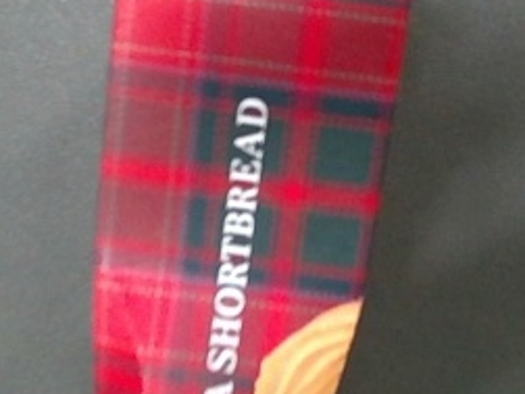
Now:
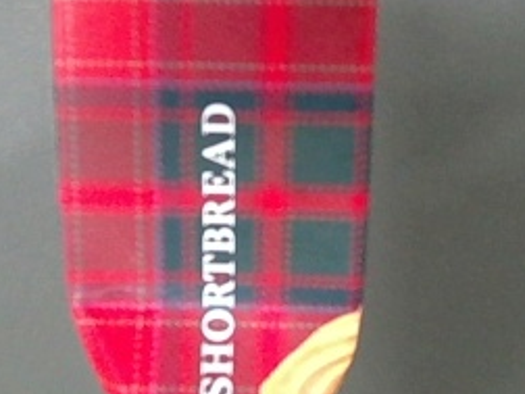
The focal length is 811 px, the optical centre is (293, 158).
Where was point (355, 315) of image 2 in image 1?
moved
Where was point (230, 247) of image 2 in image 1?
moved
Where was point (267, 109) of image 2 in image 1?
moved
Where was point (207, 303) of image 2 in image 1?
moved
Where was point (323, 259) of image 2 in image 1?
moved
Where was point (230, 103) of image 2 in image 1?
moved
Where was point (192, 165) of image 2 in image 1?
moved
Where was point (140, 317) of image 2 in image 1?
moved
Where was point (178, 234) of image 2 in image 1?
moved
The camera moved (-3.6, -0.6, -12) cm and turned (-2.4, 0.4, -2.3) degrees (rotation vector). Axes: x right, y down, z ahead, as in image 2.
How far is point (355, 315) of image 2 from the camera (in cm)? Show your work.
In image 1: it moved, so can't triangulate
Depth by eye ≈ 11.5 cm
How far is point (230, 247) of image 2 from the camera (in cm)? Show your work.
In image 1: it moved, so can't triangulate
Depth by eye ≈ 11.1 cm
